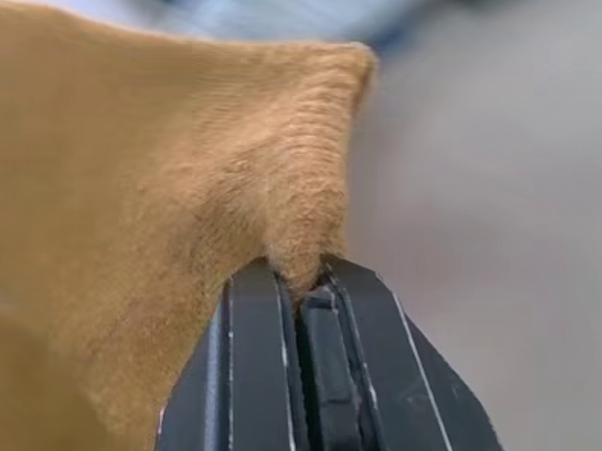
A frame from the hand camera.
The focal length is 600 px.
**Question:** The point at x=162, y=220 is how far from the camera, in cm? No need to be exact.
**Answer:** approximately 12 centimeters

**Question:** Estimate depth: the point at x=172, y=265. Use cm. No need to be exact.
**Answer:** approximately 12 centimeters

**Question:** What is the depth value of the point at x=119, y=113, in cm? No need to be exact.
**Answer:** approximately 14 centimeters

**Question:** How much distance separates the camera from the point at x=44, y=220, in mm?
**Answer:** approximately 144 millimeters

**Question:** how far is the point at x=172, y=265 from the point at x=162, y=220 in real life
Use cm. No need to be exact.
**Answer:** approximately 1 centimeter

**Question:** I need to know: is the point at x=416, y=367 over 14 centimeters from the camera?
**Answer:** no

